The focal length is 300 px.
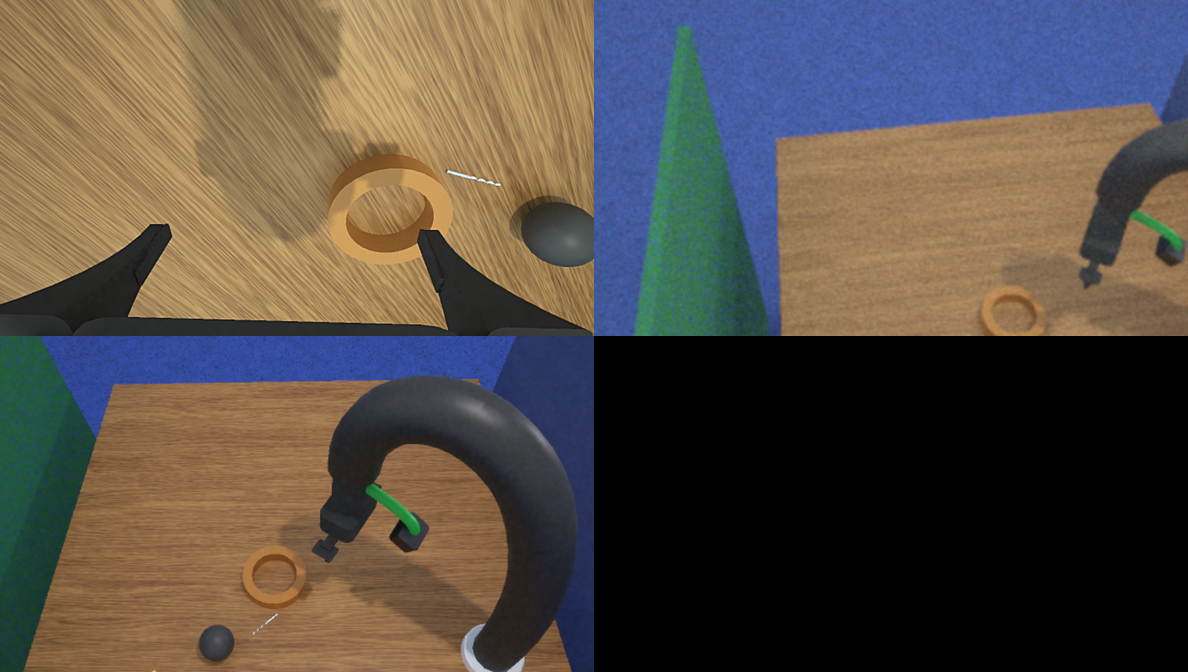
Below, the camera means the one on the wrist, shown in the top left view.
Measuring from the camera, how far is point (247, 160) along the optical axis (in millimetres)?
266

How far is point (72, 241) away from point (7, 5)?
228 millimetres

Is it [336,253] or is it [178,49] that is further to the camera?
[336,253]

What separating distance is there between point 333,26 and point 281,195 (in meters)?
0.152

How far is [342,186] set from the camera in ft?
0.812

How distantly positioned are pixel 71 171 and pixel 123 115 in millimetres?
85

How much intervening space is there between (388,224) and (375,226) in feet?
0.043

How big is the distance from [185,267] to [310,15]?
29.1 cm

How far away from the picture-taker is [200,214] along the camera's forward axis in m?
0.303

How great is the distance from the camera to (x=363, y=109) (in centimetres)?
23.3

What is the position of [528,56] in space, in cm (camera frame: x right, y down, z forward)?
(16.7, -8.0, 20.2)

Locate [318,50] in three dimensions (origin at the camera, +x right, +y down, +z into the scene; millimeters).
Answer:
(16, -85, 214)

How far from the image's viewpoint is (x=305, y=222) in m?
0.297

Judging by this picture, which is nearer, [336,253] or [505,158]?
[505,158]

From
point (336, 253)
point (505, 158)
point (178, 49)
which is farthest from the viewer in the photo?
point (336, 253)

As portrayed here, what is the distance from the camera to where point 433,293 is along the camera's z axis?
335mm

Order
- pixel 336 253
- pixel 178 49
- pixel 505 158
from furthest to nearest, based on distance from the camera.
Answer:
pixel 336 253 → pixel 505 158 → pixel 178 49

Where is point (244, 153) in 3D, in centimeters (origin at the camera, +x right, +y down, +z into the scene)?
(-4.5, -1.2, 26.3)

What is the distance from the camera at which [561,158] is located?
239 mm

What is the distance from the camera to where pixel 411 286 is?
0.331 meters

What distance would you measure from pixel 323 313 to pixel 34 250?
33.0 cm

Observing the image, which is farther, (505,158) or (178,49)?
(505,158)

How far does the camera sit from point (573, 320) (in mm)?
340
